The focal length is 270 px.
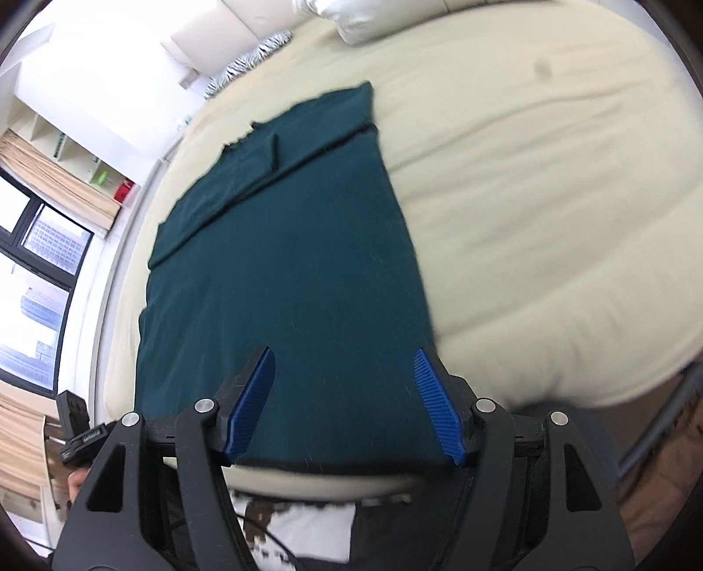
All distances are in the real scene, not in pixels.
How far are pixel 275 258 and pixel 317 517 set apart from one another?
1.077ft

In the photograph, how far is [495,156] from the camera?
0.22 metres

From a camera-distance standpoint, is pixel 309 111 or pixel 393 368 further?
pixel 309 111

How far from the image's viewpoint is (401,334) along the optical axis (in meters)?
0.20

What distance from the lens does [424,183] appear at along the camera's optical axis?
250 mm

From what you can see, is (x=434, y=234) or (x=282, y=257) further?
(x=282, y=257)

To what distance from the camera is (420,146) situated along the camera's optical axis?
0.881 ft

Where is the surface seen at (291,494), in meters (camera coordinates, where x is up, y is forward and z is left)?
(-0.193, 0.198, 0.051)

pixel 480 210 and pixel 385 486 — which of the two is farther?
pixel 480 210

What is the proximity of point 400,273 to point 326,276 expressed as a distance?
72 millimetres

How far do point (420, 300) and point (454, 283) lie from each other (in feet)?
0.10

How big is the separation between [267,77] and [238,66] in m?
0.69

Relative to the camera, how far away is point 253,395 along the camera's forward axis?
86mm

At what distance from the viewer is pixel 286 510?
0.901ft

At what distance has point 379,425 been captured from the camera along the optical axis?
181mm

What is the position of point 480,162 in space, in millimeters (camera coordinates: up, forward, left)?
(121, 225, -130)

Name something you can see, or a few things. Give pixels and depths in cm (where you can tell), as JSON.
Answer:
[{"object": "window", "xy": [34, 272]}, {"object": "bed", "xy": [527, 197], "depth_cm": 19.1}, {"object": "garment", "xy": [286, 263], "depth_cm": 29.1}]

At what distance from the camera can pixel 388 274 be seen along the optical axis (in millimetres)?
228
